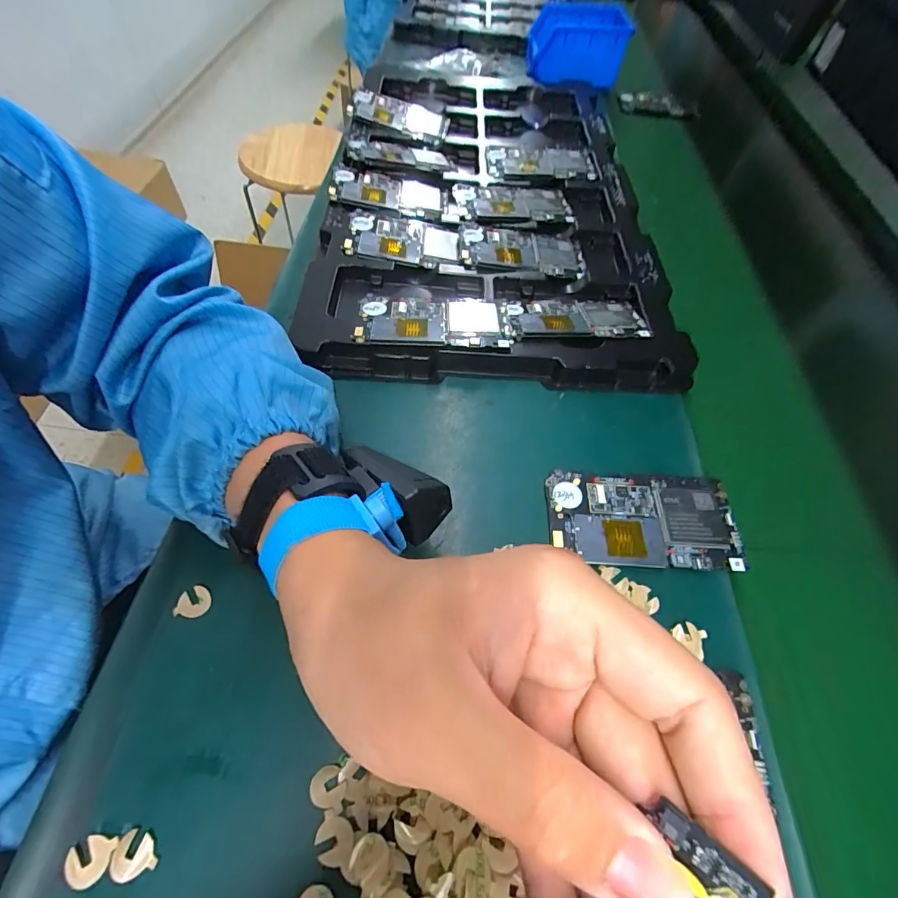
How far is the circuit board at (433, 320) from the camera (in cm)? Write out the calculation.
Edge pixels: (355, 327), (511, 335)
Physical size ≈ 12.8 cm
Size in the image = √((511 - 355)² + (335 - 327)²) = 156 px
Focal length ≈ 430 px
Depth = focal length · physical size / size in the image = 430 · 12.8 / 156 = 35.3 cm
